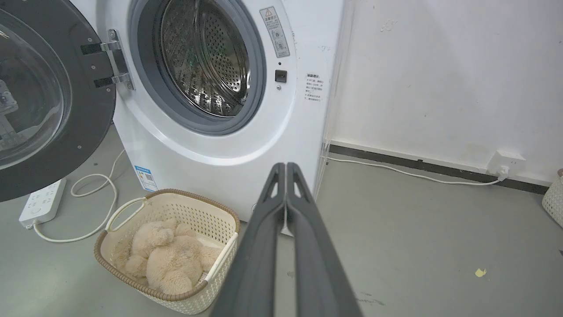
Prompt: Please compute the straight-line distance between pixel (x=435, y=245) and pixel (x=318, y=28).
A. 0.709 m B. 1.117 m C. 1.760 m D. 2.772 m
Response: A. 0.709 m

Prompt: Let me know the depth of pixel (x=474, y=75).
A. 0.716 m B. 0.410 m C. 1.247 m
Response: A. 0.716 m

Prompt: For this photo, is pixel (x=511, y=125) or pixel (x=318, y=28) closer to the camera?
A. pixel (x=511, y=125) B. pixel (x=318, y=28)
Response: B. pixel (x=318, y=28)

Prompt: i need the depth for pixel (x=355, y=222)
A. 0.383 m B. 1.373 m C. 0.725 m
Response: C. 0.725 m

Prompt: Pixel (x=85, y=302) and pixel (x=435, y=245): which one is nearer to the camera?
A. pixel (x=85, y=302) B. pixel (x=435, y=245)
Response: A. pixel (x=85, y=302)

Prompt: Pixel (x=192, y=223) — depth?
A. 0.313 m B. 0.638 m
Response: B. 0.638 m

